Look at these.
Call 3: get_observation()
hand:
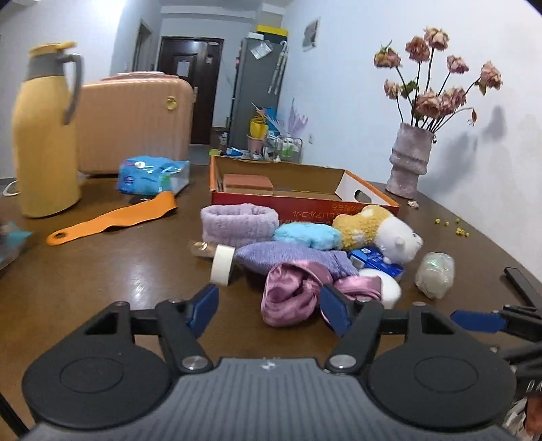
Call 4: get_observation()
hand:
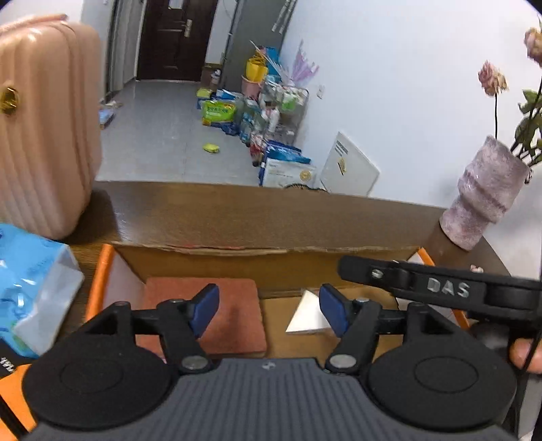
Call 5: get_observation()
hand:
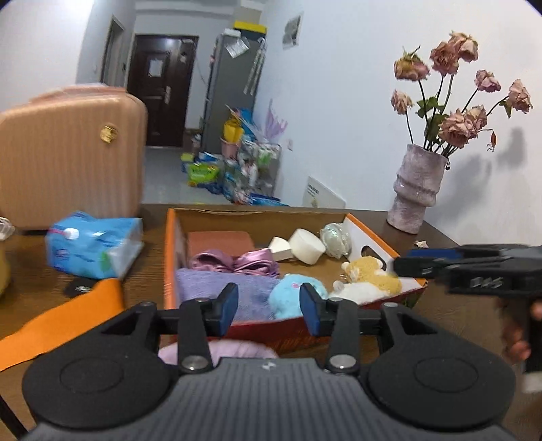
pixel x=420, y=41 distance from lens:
27.2 inches
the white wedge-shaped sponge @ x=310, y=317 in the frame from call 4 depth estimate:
8.5 inches
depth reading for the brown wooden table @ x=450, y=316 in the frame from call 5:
13.6 inches
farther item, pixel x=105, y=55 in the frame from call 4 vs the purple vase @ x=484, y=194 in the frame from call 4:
Pixel x=105, y=55 in the frame from call 4
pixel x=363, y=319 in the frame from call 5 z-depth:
3.7 inches
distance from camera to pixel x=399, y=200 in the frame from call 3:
28.0 inches
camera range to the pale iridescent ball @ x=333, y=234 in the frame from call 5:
16.7 inches
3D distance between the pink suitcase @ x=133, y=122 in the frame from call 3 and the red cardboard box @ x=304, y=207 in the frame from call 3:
16.9 inches
